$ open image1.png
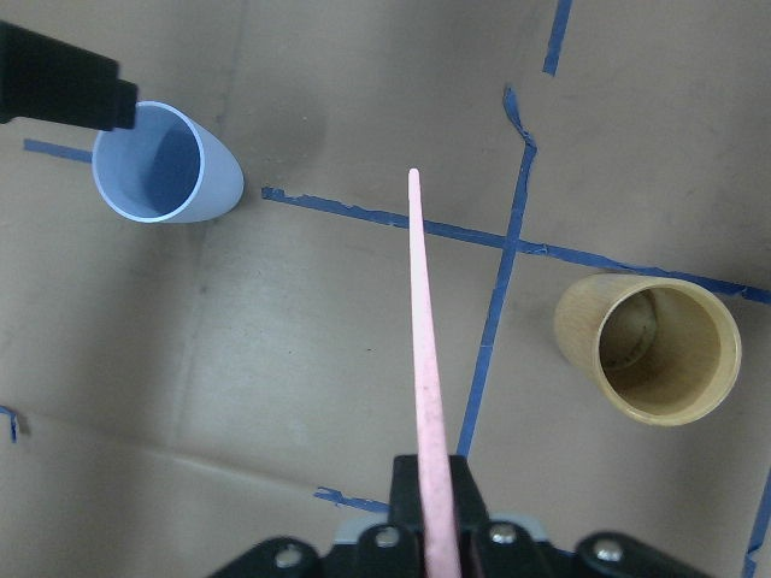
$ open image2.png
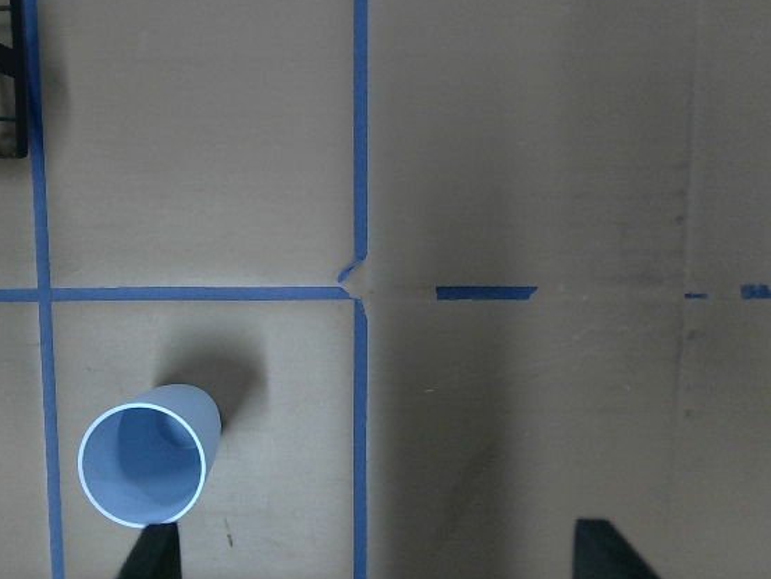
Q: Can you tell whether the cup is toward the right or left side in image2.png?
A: left
